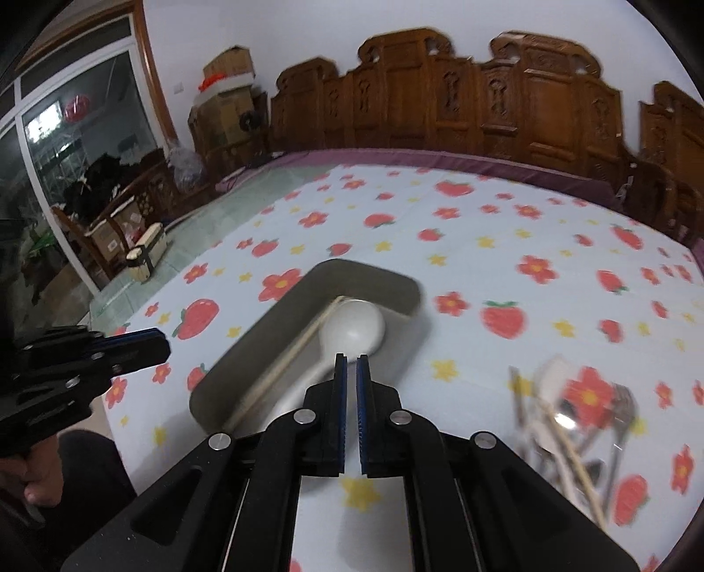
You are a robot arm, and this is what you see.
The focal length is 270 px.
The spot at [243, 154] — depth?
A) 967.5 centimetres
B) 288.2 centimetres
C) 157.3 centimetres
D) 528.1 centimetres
C
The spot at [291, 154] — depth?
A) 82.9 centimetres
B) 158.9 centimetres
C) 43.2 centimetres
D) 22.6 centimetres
B
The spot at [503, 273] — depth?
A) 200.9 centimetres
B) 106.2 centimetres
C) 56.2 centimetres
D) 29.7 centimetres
D
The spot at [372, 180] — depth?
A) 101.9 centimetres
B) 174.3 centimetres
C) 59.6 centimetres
C
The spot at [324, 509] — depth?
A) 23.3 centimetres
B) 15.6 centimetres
B
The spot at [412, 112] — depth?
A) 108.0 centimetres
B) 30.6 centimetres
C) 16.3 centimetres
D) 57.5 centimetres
A
